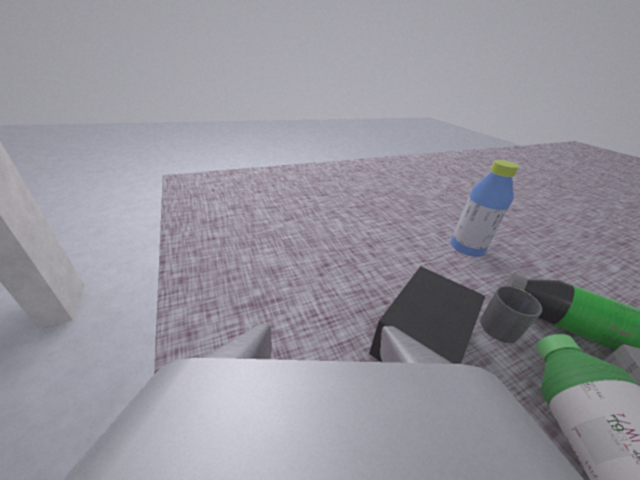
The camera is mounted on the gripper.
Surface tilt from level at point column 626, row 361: 90 degrees
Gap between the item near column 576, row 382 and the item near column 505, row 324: 19 mm
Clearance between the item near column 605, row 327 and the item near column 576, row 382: 47 mm
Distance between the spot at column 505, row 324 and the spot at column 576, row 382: 77 mm
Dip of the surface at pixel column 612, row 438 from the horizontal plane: 54 degrees
